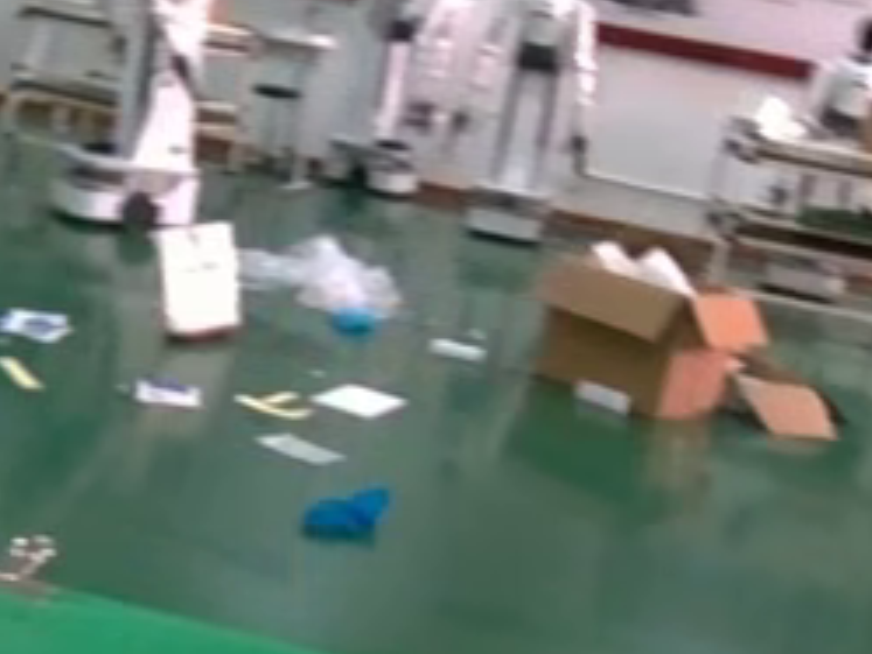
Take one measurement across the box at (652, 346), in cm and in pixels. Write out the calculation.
Physical size: about 61.5 cm
Endpoints: (546, 322), (730, 364)
Size in the image = sqrt((730 - 546)^2 + (364 - 322)^2) = 189 px
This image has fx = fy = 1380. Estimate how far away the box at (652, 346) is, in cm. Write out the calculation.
Depth = focal length * physical size / size in the image = 1380 * 61.5 / 189 = 449.0 cm
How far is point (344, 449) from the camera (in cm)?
363.6
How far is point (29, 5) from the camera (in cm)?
675.0
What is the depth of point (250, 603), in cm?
264.9
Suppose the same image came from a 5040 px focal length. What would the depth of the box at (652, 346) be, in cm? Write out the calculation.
Depth = focal length * physical size / size in the image = 5040 * 61.5 / 189 = 1640.0 cm
